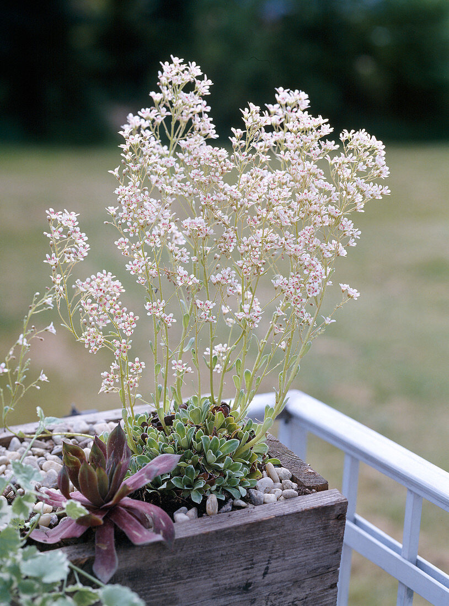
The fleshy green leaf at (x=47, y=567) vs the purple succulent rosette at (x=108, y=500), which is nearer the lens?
fleshy green leaf
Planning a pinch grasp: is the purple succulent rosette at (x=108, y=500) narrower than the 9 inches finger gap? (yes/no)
yes
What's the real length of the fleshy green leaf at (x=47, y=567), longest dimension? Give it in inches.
1.3
